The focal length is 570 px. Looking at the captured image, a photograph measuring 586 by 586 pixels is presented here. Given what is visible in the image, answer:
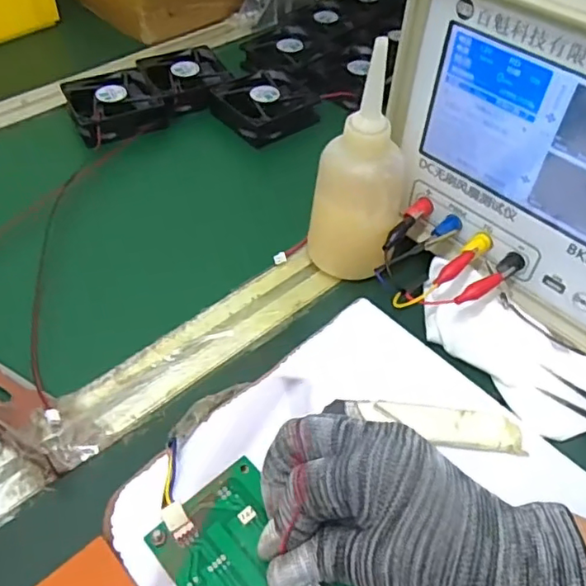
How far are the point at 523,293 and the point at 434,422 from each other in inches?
4.78

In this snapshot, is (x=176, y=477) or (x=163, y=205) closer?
(x=176, y=477)

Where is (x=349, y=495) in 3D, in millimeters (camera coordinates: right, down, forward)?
(24, 85, 240)

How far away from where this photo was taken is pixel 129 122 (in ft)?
1.75

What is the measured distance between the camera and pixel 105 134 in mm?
524

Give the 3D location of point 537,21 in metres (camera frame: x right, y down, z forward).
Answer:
(0.126, -0.139, 0.294)

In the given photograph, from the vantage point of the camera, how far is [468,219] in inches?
15.51

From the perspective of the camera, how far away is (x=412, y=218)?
0.40 metres

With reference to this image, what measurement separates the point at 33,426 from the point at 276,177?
0.37 meters

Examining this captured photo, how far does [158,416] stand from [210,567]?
10.2cm

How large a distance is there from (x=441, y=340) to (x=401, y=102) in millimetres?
160

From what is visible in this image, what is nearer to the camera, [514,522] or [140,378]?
[514,522]

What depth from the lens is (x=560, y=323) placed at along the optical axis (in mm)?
375

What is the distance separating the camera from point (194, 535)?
0.934 feet

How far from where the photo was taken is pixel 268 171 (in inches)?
24.11

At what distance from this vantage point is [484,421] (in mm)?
325

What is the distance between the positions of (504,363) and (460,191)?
0.12 metres

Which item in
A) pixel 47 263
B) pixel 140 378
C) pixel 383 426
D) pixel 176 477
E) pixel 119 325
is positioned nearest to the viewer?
pixel 383 426

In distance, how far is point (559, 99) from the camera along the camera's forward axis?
1.012 feet

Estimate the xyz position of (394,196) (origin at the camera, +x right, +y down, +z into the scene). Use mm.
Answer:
(68, -65, 384)

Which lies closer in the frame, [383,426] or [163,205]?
[383,426]

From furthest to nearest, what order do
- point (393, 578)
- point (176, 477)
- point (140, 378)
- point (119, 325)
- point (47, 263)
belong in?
point (119, 325) → point (47, 263) → point (140, 378) → point (176, 477) → point (393, 578)
